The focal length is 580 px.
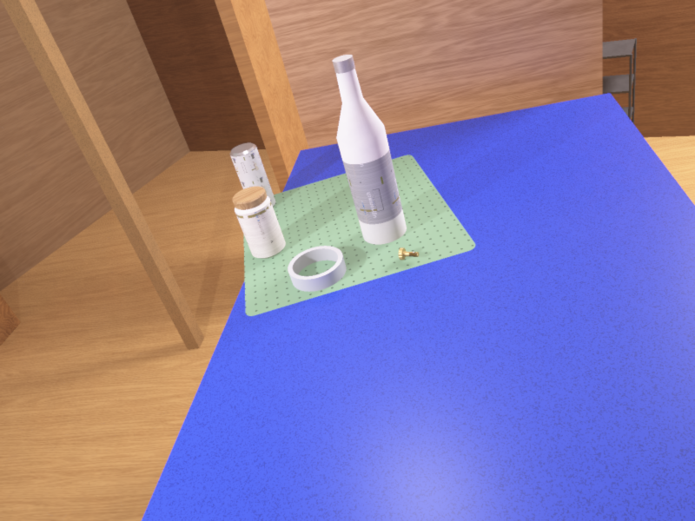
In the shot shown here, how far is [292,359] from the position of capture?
0.78 meters

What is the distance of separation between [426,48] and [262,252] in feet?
2.22

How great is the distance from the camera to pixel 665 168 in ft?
3.11

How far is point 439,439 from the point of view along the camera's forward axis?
61.9cm

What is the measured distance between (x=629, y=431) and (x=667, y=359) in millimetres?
113

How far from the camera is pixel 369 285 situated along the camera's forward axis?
0.88m

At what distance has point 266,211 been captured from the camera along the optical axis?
97.3 centimetres

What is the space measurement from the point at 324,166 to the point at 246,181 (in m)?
0.22

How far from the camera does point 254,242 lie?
996 millimetres

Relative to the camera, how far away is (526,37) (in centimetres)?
130.7

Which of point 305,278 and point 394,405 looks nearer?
point 394,405

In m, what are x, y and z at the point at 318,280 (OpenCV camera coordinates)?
(-0.045, 0.030, 0.890)

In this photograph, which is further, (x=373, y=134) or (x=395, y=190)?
(x=395, y=190)

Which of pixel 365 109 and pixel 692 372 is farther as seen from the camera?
pixel 365 109

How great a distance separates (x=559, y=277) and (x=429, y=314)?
0.607 feet

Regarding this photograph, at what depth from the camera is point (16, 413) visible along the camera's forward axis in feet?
7.76

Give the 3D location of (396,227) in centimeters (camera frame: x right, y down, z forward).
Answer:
(8.1, -5.4, 95.7)
